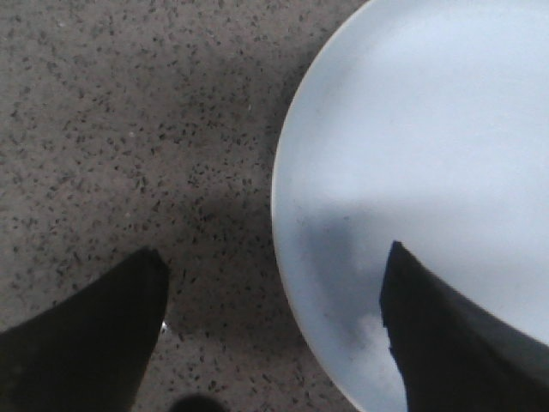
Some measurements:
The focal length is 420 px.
I'd like the distance from the camera to the spot at pixel (475, 178). Report lengths in centimetres.
=> From the lens, the spot at pixel (475, 178) is about 17.0 cm away.
does the spot at pixel (157, 45) exceed 30 cm in distance from the camera
(yes/no)
=> No
What depth does the camera see the spot at pixel (468, 214) at (centimetres)?
=> The depth of the spot at pixel (468, 214) is 16.9 cm.
